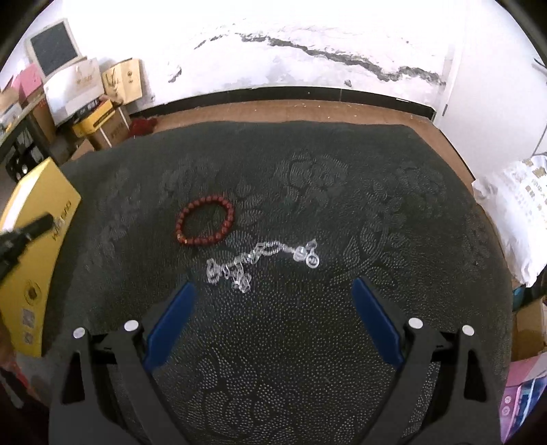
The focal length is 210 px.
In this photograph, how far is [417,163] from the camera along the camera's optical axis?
259mm

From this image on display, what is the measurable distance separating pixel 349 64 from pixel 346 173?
1.324 m

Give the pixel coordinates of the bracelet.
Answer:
[205,225]

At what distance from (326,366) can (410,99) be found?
68.95 inches

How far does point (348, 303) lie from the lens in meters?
0.164

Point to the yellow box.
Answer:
(32, 252)

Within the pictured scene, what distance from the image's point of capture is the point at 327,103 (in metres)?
1.246

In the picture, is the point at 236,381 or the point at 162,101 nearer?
the point at 236,381

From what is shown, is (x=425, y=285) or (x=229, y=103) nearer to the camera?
(x=425, y=285)

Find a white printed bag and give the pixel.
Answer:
(512,209)

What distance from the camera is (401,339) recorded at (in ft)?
0.197

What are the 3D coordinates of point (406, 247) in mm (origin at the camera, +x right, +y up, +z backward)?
(138, -24, -187)

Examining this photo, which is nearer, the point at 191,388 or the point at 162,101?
the point at 191,388

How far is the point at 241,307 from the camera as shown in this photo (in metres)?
0.168

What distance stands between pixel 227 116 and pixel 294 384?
138.6 cm

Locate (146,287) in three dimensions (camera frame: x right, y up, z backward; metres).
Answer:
(-0.132, -0.065, -0.178)

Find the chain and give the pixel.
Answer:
[251,257]

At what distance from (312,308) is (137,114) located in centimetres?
192.6

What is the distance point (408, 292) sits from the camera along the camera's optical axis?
0.161 metres

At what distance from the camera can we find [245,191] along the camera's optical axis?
23.8 centimetres

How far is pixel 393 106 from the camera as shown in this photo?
120.5 cm
